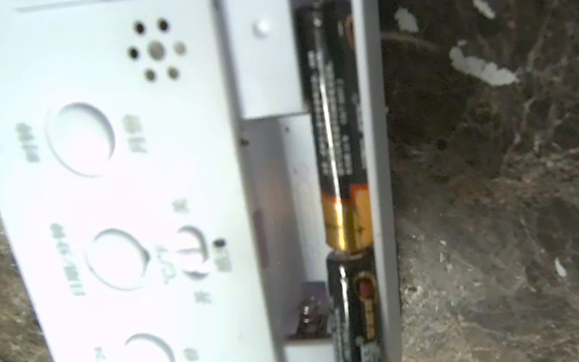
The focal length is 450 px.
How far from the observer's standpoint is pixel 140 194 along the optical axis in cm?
8.7

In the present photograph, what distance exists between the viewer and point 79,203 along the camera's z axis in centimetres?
9.1

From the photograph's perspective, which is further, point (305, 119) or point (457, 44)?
point (457, 44)

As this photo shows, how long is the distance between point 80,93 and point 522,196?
0.11 metres

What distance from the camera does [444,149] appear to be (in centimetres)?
11.8

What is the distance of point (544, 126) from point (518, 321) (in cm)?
5.8

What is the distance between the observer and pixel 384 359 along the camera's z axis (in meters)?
0.09

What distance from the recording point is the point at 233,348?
9.2 centimetres

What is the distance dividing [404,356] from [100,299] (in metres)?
0.09

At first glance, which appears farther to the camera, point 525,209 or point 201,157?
point 525,209

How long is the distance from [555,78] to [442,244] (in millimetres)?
52

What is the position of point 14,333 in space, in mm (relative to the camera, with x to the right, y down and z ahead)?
(-95, 50, 174)

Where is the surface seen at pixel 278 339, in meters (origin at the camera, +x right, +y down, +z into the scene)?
(-0.002, 0.030, 0.091)

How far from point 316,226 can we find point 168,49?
41 millimetres

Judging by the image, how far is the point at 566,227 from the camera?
4.59 inches

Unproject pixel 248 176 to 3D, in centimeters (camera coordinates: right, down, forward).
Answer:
(-0.7, -0.1, 8.3)

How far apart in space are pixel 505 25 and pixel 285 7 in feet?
0.21

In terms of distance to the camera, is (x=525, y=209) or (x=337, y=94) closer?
(x=337, y=94)

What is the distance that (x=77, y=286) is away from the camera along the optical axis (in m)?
0.10

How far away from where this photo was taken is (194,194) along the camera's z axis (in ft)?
0.28

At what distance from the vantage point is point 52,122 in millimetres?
87
